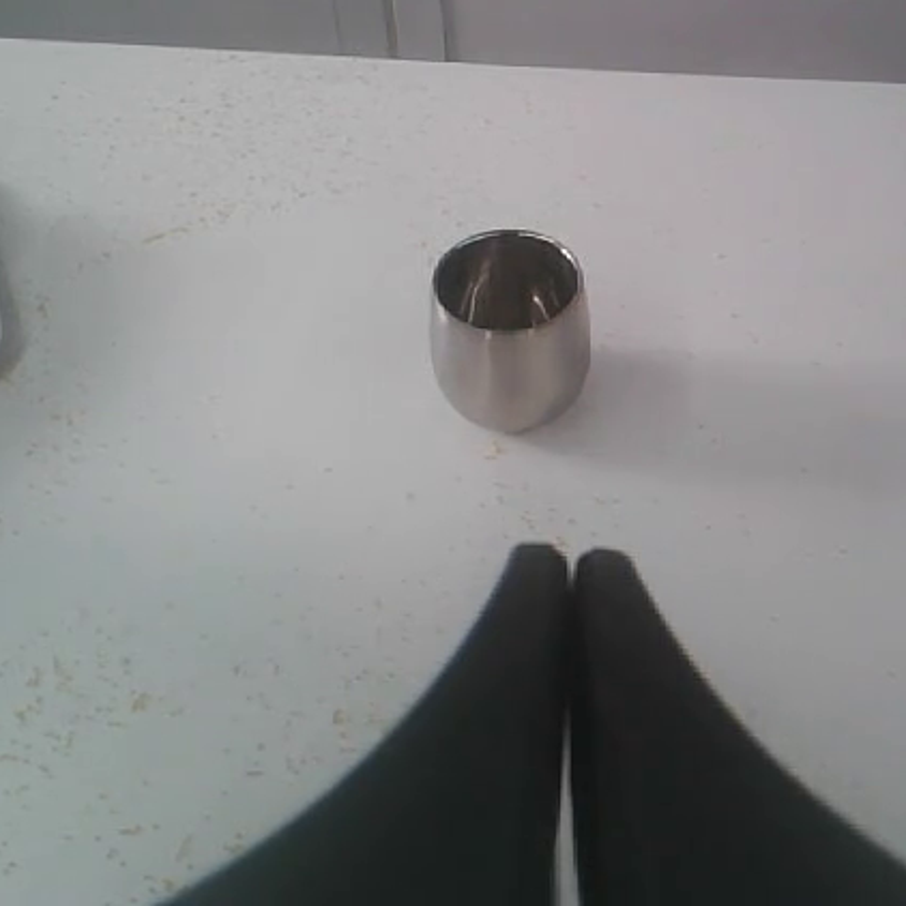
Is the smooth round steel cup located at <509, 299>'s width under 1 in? No
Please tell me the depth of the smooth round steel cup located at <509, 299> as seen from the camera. That's 50.1 cm.
